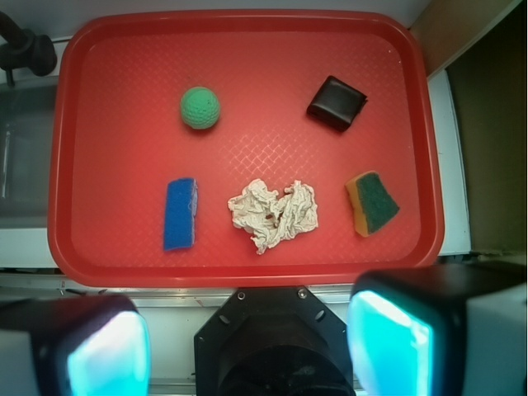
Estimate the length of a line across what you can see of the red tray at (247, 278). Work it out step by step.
True size ≈ 41.6 cm
Edge pixels: (53, 149), (435, 149)
Size in pixels = 435 - 53 = 382 px
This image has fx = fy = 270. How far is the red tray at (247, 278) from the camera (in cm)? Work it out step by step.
Depth = focal length * true size / size in pixels = 270 * 41.6 / 382 = 29.4 cm
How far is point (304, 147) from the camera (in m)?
0.30
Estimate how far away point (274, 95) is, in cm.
30.2
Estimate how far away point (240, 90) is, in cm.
30.3
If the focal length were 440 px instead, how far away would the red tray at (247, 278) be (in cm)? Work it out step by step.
Depth = focal length * true size / size in pixels = 440 * 41.6 / 382 = 47.9 cm
